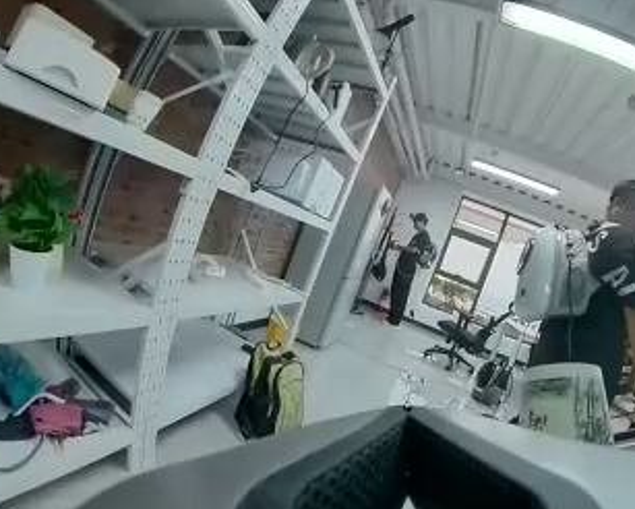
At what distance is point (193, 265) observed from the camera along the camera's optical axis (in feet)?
4.04

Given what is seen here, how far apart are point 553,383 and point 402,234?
488.2 cm

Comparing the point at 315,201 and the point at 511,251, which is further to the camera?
the point at 511,251

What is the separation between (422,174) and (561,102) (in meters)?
2.63

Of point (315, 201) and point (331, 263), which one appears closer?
point (315, 201)

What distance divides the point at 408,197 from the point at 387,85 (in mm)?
3443

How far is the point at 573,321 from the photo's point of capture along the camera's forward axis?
36.16 inches

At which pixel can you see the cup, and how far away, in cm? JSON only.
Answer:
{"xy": [565, 402], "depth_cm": 13.0}

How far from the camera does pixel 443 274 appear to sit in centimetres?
462.5

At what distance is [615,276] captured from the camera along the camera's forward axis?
2.574 ft

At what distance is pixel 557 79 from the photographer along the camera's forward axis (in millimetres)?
1899

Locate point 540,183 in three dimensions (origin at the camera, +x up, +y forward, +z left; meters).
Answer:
(0.943, 3.222, -2.759)

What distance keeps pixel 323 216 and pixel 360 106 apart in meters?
1.92

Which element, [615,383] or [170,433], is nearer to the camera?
[615,383]

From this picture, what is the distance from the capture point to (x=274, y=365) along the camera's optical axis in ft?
4.55

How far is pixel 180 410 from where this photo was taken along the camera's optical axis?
1120 millimetres

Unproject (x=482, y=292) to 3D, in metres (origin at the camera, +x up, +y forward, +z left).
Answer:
(-0.605, 4.360, -2.542)

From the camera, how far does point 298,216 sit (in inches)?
55.44
